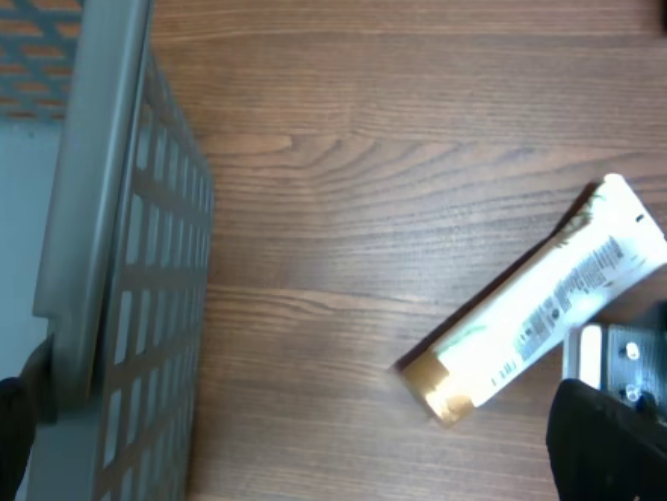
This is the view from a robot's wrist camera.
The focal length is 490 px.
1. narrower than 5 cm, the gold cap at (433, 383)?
yes
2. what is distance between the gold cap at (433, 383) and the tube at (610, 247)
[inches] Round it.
Around 6 in.
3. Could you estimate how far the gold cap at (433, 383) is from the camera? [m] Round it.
0.32 m.
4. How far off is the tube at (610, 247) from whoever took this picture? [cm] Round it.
The depth is 31 cm.
